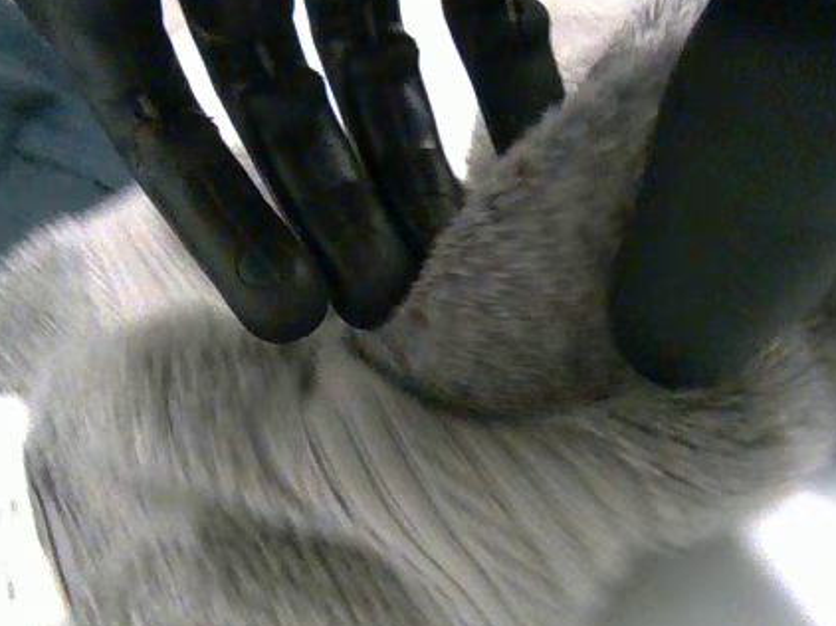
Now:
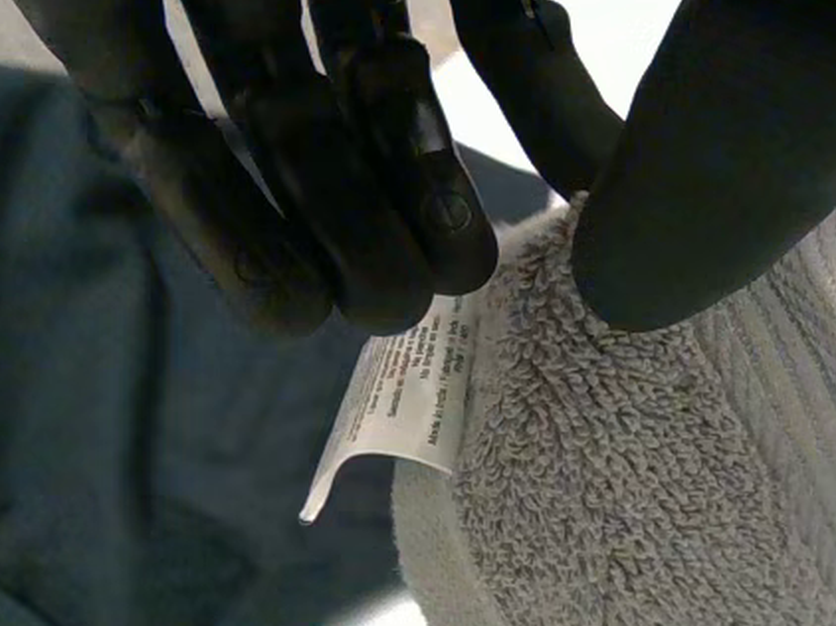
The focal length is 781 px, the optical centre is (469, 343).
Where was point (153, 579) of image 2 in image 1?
out of view
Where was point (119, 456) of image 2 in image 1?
out of view
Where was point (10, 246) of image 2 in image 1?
out of view
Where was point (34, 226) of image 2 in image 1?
out of view
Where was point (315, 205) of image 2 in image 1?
moved
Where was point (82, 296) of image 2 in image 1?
out of view
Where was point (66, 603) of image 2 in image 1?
out of view
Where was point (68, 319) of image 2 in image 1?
out of view
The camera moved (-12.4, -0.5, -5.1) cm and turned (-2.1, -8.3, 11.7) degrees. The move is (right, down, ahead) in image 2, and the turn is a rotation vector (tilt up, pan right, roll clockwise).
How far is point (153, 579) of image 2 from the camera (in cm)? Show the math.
In image 1: out of view, so can't triangulate
Estimated depth ≈ 26.9 cm
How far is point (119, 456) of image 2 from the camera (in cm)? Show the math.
In image 1: out of view, so can't triangulate
Estimated depth ≈ 27.1 cm
